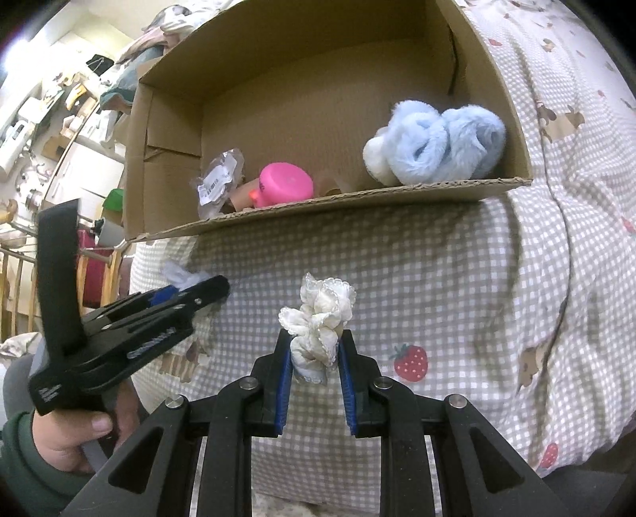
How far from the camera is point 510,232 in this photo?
11.5 cm

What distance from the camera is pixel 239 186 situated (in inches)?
8.14

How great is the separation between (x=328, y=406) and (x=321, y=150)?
0.658ft

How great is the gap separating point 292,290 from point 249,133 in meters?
0.171

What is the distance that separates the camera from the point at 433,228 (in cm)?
14.3

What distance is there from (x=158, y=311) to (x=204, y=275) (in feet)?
0.245

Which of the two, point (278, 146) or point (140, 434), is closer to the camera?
point (140, 434)

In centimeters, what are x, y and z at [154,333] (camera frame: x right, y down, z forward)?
(-8.8, 3.1, 10.8)

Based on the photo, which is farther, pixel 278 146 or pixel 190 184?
pixel 190 184

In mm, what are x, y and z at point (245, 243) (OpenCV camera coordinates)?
(-60, -28, 200)

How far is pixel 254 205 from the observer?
0.190m

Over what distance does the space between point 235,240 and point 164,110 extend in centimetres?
18.0

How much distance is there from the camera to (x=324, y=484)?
13.3 cm

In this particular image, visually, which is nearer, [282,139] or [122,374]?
[122,374]

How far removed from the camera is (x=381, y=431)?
0.062 meters

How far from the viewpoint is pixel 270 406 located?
0.227ft

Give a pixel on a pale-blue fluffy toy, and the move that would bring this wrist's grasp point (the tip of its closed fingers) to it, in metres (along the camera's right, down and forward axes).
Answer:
(441, 139), offset (0.055, -0.098, -0.042)

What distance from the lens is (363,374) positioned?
8.3cm
